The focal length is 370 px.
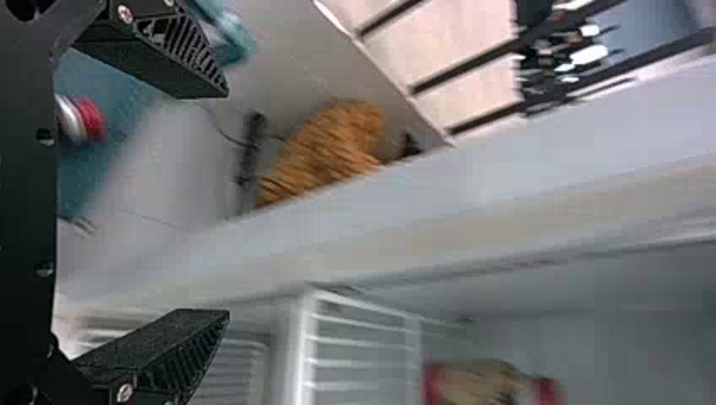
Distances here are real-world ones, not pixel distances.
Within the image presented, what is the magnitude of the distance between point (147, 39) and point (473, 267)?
222 mm

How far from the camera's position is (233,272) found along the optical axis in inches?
11.39

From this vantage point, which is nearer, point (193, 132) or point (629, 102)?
point (629, 102)

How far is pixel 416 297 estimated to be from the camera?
13.70 inches

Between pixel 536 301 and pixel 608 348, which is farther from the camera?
pixel 608 348

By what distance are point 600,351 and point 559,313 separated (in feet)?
0.204

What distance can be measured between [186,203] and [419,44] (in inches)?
40.89

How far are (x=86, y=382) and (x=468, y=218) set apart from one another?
0.507ft

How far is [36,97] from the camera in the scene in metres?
0.075

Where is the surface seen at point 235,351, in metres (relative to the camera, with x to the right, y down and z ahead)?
(-0.260, 0.307, 0.740)

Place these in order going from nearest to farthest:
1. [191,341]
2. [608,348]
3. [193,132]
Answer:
[191,341] → [608,348] → [193,132]

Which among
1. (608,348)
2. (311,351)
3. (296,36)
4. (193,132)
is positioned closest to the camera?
(311,351)

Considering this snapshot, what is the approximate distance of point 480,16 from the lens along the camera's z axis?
2630 millimetres

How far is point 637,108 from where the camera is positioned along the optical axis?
0.496 feet

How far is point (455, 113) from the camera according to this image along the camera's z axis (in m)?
1.563

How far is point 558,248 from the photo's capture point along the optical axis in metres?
0.216

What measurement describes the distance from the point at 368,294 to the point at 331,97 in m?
0.991

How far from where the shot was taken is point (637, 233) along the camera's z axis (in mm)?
192

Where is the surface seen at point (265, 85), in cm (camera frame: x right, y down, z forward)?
(-31.6, -37.5, 118.5)

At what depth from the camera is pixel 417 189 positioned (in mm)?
201

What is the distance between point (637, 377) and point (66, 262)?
3.637ft

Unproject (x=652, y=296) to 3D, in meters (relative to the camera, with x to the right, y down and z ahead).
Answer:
(0.268, 0.089, 0.337)

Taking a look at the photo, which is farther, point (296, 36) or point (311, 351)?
point (296, 36)
